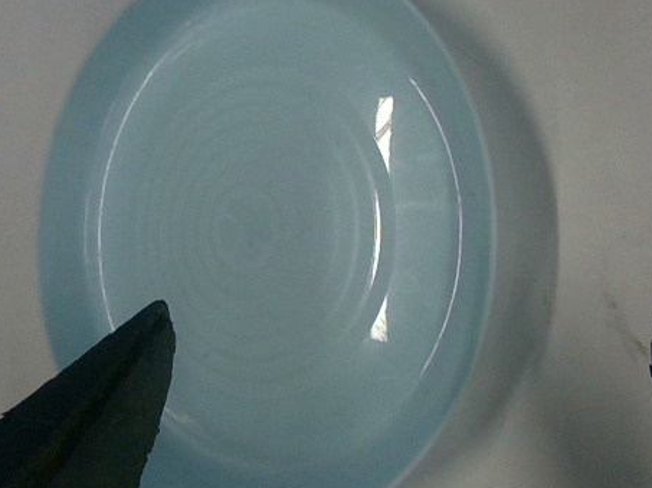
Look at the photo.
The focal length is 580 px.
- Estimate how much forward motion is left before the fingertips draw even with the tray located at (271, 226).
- 0.082 m
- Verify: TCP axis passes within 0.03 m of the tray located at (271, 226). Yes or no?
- no
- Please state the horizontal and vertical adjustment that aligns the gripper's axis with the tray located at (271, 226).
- left by 0.039 m, then down by 0.033 m
